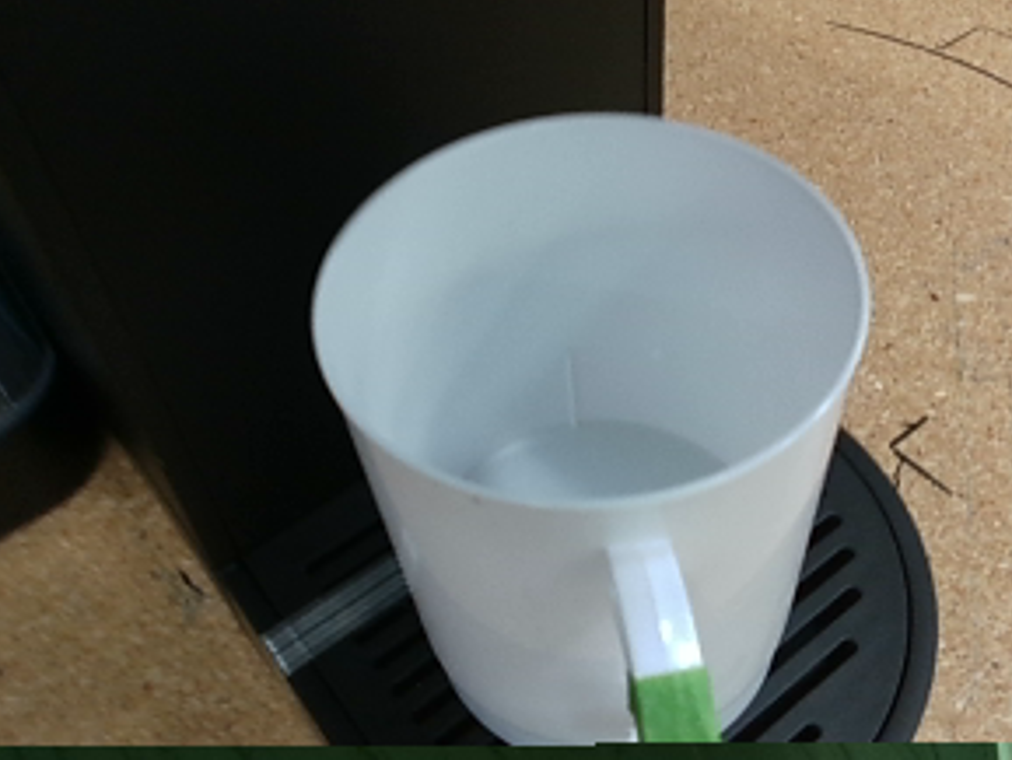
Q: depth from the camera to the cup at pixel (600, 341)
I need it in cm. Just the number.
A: 19.8
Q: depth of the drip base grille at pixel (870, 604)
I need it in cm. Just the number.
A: 19.6
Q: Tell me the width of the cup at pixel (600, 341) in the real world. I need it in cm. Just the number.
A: 6.7
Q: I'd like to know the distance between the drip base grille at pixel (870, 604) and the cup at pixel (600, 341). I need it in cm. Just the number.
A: 6.8
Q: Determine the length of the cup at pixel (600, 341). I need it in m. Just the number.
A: 0.102
